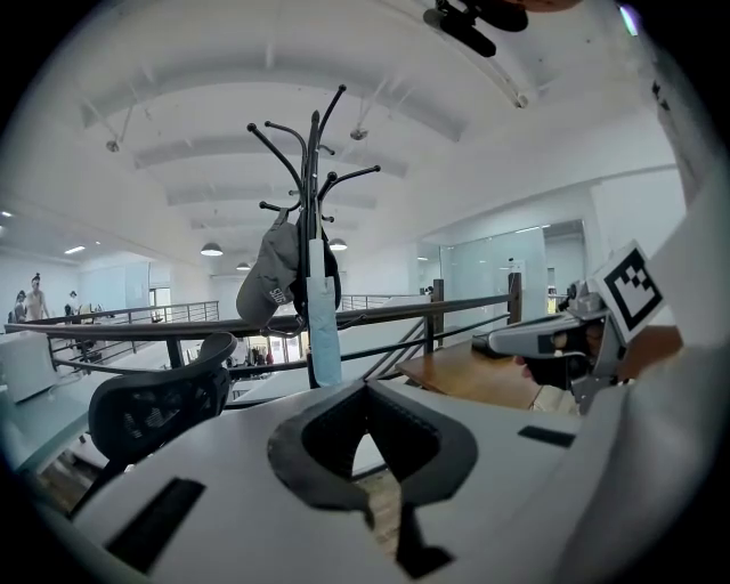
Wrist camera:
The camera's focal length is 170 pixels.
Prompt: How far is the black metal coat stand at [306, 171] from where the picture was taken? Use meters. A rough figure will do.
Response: 0.43

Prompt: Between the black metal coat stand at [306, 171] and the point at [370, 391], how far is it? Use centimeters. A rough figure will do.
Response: 56

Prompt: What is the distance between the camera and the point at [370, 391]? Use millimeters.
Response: 95

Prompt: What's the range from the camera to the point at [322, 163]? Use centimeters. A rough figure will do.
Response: 296

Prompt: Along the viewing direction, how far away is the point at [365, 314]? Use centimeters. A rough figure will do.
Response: 99

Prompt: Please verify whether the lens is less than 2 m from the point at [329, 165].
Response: No

